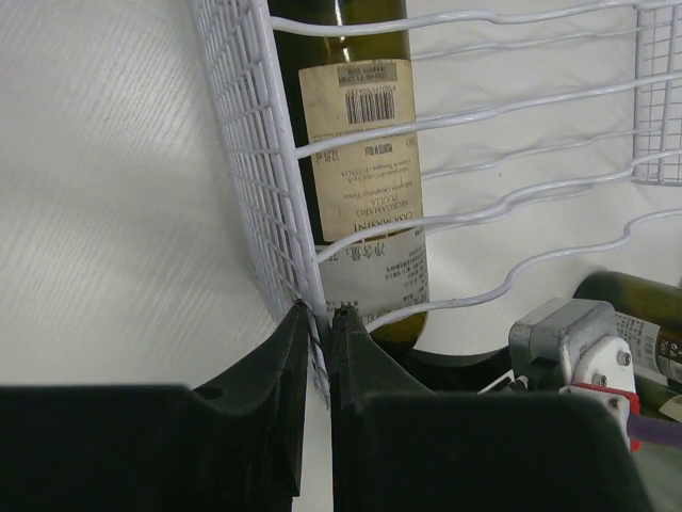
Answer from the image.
Input: gripper left or right of the label near <377, 276>?
Output: left
Input: Considering only the vertical axis of the image, is the bottle near <346, 84> down or up from the label near <377, 276>?
Output: up
